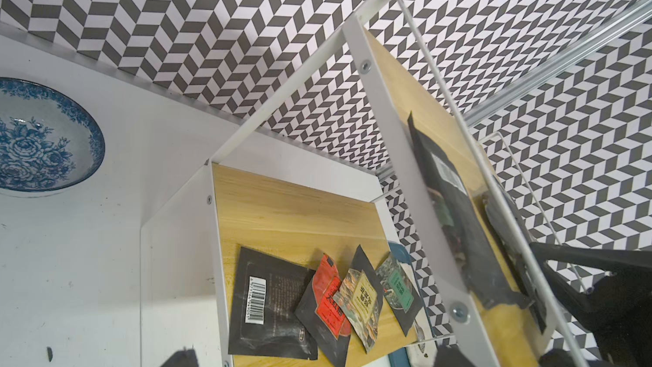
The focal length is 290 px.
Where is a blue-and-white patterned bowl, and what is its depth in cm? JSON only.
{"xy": [16, 135], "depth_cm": 29.9}
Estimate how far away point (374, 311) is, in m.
0.346
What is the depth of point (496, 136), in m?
0.771
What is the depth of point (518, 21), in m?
0.572
